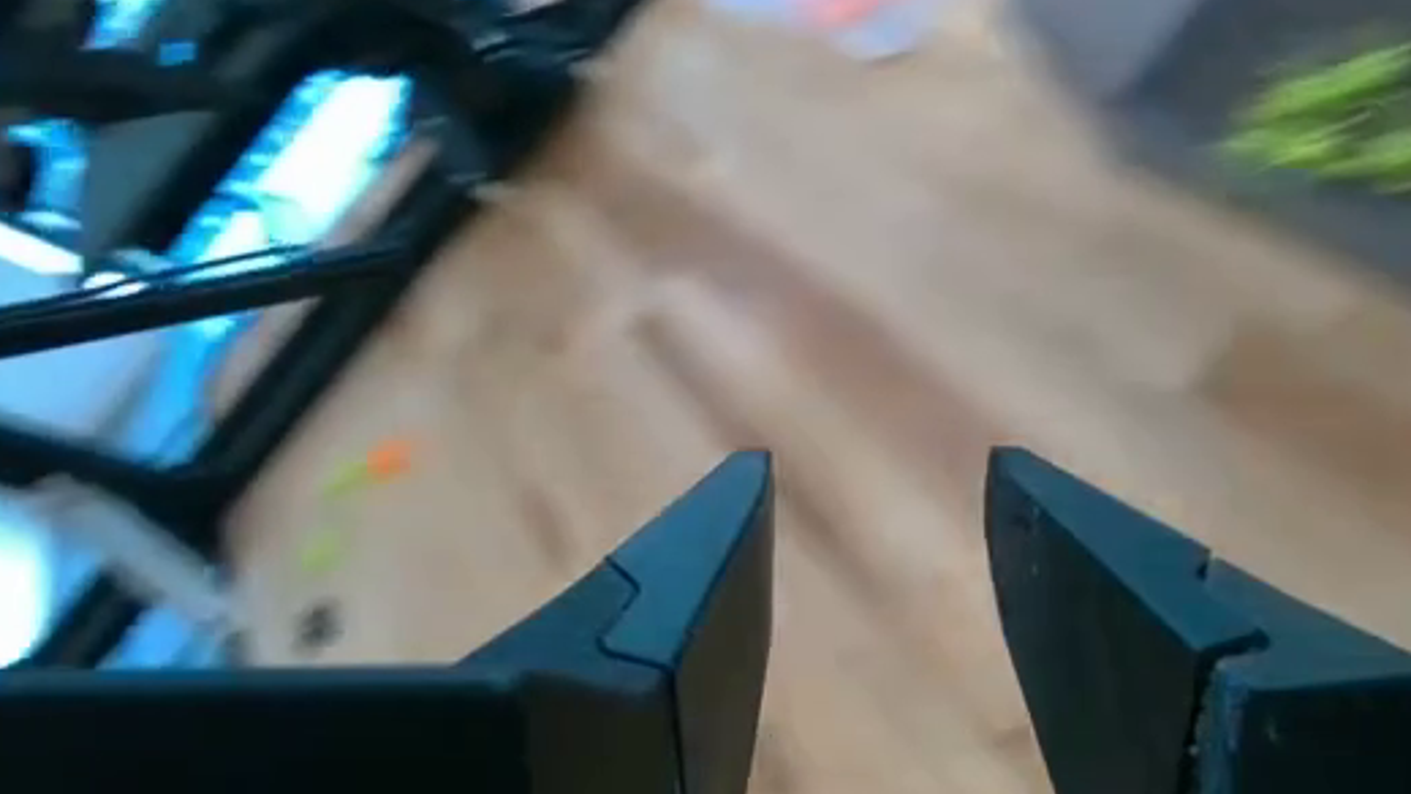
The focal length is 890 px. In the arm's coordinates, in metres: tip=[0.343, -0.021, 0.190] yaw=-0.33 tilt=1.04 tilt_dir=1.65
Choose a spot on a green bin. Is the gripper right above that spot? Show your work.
Green bin: at (1404, 115)
Going straight down, the gripper lands at: (1239, 701)
Error right in the picture ≈ 0.095 m
Error up in the picture ≈ 0.173 m
Picture right, in the arm's axes = (cos(yaw), sin(yaw)) = (cos(-0.33), sin(-0.33)) = (0.946, -0.324)
Picture up, in the arm's axes = (-sin(yaw), cos(yaw)) = (0.324, 0.946)
Move = error right * picture right + error up * picture up = 0.095 * (0.946, -0.324) + 0.173 * (0.324, 0.946) = (0.146, 0.133) m
New position = tip + move = (0.343, -0.021) + (0.146, 0.133) = (0.489, 0.112) m
Distance to move = sqrt(0.146^2 + 0.133^2) = 0.197 m
Lined up (within 0.02 m)? 0.197 >= 0.02, so no
